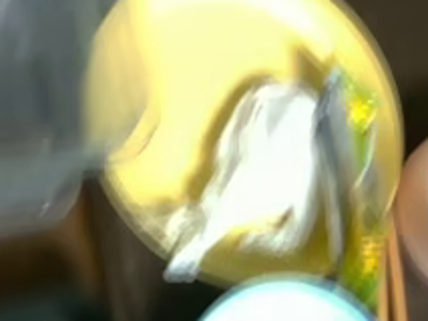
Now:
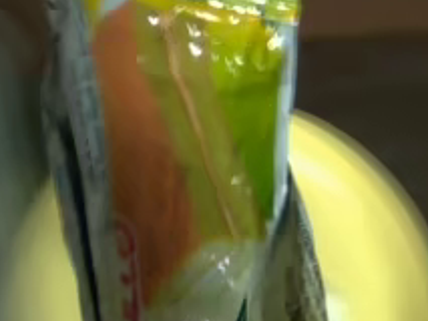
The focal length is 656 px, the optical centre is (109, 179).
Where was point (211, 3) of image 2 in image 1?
out of view
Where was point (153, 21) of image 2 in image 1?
out of view
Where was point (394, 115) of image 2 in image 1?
out of view
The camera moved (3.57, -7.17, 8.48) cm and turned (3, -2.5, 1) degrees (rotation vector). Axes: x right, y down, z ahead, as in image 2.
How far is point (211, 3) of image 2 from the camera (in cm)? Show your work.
In image 1: out of view, so can't triangulate
Depth by eye ≈ 11.2 cm
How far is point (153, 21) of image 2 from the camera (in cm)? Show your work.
In image 1: out of view, so can't triangulate
Depth by eye ≈ 10.9 cm
